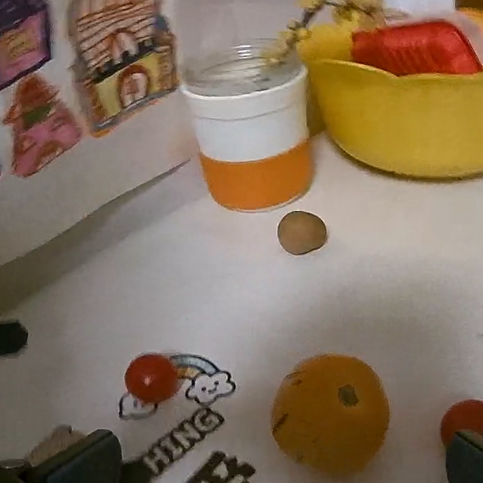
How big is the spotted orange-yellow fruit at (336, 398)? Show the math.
Physical size ≈ 4.5 cm
Endpoints: (311, 466), (352, 357)
Size in pixels = √((352 - 311)² + (466 - 357)²) = 116 px
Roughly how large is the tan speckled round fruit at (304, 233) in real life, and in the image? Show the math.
Physical size ≈ 3.0 cm
Endpoints: (278, 233), (327, 233)
Size in pixels = 327 - 278 = 49 px
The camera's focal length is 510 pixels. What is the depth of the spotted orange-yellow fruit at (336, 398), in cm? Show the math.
Depth = focal length × physical size / size in pixels = 510 × 4.5 / 116 = 19.8 cm
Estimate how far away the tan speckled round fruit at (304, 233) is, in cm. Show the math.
Depth = focal length × physical size / size in pixels = 510 × 3.0 / 49 = 31.2 cm
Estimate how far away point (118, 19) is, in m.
0.27
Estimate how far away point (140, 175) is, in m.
0.34
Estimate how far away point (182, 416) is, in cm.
23.2
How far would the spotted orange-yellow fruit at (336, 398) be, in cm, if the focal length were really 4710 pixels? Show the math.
Depth = focal length × physical size / size in pixels = 4710 × 4.5 / 116 = 182.7 cm
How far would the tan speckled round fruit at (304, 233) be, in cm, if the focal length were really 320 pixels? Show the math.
Depth = focal length × physical size / size in pixels = 320 × 3.0 / 49 = 19.6 cm
